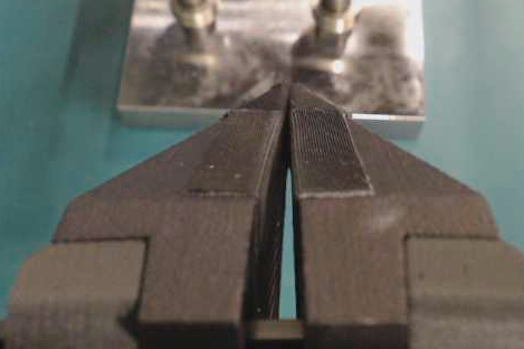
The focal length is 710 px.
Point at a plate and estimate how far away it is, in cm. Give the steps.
Pixel: (263, 52)
Edges: (129, 30), (423, 44)
Size in the image = sqrt((423 - 129)^2 + (44 - 30)^2) = 294 px
Physical size: about 15.0 cm
Distance = focal length * physical size / size in the image = 710 * 15.0 / 294 = 36.2 cm
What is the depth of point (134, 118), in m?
0.353
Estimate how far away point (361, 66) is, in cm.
35.5
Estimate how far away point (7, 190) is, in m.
0.348
